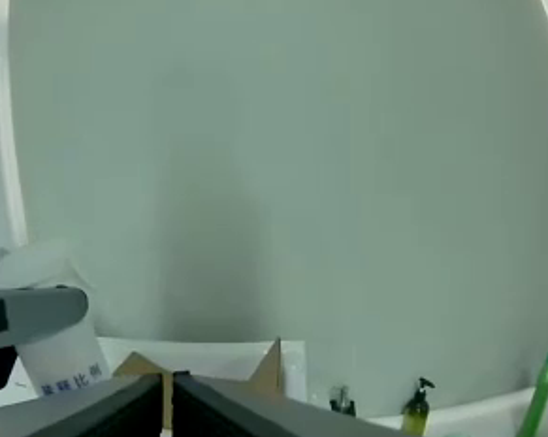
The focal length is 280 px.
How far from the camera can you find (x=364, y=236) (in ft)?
2.093

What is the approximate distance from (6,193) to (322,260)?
0.900 metres

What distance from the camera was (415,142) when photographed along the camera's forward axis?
618mm

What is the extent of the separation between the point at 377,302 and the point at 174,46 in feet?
2.461

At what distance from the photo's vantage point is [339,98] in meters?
0.608

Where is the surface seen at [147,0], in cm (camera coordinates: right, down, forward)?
(-27.6, -56.5, 57.5)

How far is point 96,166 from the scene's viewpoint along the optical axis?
61.8 cm

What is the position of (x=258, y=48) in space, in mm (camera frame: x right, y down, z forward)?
(-14, -377, 594)

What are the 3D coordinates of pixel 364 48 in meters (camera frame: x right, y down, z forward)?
(0.214, -0.362, 0.596)

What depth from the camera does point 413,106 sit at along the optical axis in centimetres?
60.9

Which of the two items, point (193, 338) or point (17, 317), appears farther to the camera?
point (193, 338)

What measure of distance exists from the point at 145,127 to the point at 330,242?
49.5 cm

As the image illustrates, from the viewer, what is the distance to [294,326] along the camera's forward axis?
658 millimetres

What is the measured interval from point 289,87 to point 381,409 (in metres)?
0.808

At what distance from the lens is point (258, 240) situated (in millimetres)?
637

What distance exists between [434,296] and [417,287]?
0.052 metres

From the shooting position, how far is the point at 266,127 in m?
0.613

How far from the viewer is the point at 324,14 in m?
0.588

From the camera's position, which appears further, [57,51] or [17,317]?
[57,51]

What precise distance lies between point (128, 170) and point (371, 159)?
0.550 metres
